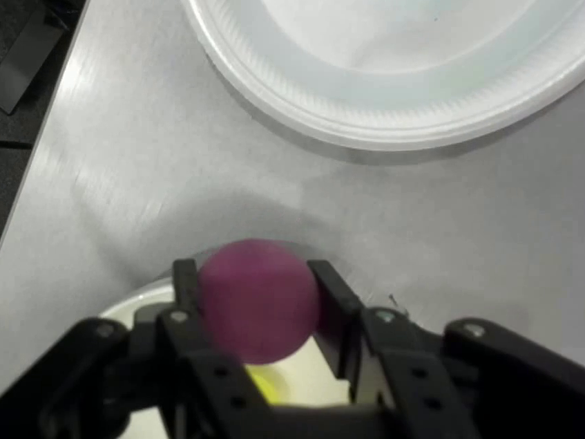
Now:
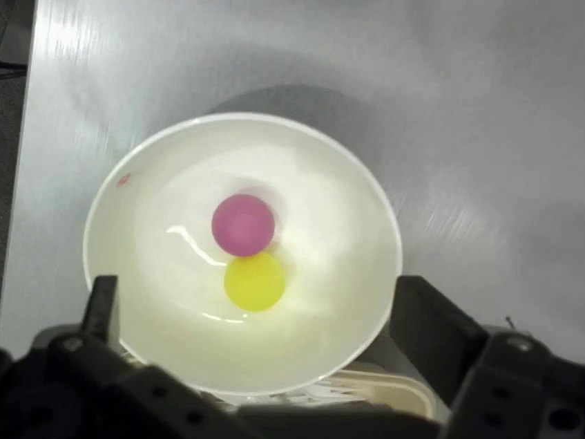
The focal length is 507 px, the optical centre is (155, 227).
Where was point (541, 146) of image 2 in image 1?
hidden
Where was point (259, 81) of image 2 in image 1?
[265, 229]
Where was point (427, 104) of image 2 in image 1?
[427, 285]
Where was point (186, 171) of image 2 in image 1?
hidden
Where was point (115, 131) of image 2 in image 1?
[107, 247]
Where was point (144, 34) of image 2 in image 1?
[155, 161]
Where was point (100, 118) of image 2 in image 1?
[94, 232]
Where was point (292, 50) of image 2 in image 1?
[303, 208]
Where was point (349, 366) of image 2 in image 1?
out of view
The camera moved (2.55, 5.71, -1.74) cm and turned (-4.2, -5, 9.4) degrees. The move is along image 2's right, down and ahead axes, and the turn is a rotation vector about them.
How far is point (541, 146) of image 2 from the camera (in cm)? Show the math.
Same point in image 1: hidden, so can't triangulate
Estimated depth ≈ 30.0 cm
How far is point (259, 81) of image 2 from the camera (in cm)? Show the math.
Same point in image 1: (265, 229)
Lens distortion: small
With the camera's turn undone = (265, 229) rotated by (4.2, 5, -9.4) degrees = (308, 169)
Parallax in y = 169 - 81 = 88 px
Pixels from centre = 169 - 227 = -58 px
Depth = (focal length * move down - pixels from centre * move ahead) / parallax = (507 * 5.71 - (-58) * (-1.74)) / 88 = (2894.97 - 100.92) / 88 = 2794.05 / 88 = 31.8 cm
